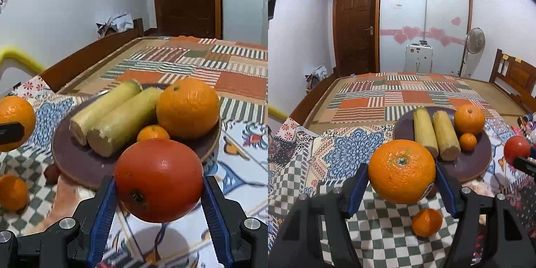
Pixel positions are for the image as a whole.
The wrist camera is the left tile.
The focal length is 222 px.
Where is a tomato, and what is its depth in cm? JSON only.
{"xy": [158, 179], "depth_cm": 10.2}
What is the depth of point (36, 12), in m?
1.197
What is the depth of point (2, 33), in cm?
100.8
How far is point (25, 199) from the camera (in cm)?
18.6
